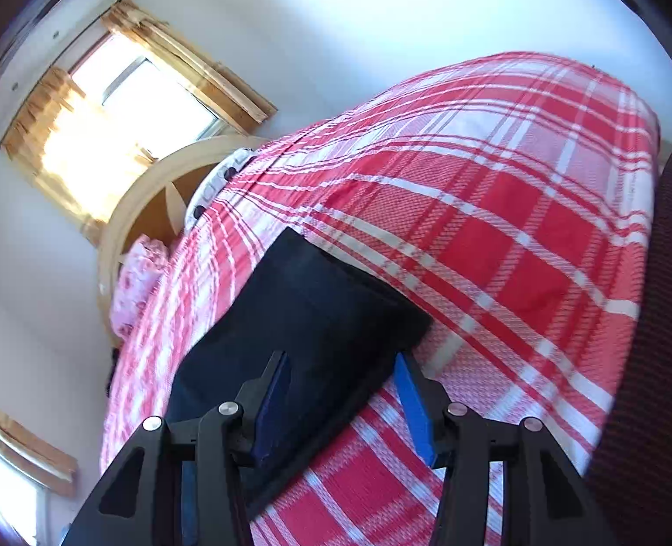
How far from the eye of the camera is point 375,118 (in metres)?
0.392

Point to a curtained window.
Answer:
[118,108]

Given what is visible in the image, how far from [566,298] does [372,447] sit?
0.127m

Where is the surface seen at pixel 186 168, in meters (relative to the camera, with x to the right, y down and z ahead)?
(-1.015, -0.724, 1.521)

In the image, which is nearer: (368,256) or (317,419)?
(317,419)

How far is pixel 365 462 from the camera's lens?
0.113 metres

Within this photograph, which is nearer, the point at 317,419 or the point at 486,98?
the point at 317,419

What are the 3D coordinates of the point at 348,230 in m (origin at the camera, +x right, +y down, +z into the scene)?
(0.009, -0.033, 0.205)

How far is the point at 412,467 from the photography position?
0.327ft

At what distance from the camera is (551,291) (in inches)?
4.15

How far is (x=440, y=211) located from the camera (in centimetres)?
16.3

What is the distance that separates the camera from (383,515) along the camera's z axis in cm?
9.1

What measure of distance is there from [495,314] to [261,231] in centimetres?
40.7

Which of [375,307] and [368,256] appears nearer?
[375,307]

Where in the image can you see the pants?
(301,300)

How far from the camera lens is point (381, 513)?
92 mm

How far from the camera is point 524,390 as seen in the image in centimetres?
9.2

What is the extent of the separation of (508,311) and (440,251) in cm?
5.4

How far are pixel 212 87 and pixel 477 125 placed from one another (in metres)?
1.936
